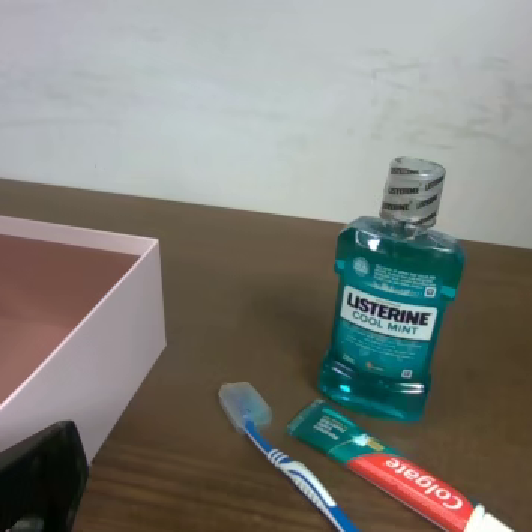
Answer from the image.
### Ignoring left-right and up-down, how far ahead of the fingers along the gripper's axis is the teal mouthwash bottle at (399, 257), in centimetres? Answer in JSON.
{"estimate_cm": 18.3}

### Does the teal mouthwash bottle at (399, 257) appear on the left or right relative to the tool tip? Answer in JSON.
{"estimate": "right"}

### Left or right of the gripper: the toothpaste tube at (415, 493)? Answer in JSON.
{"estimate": "right"}

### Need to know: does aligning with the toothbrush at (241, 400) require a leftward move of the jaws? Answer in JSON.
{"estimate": true}

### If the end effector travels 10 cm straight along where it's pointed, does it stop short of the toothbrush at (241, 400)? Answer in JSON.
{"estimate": true}

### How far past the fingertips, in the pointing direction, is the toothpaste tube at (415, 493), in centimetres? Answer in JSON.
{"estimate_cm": 12.1}

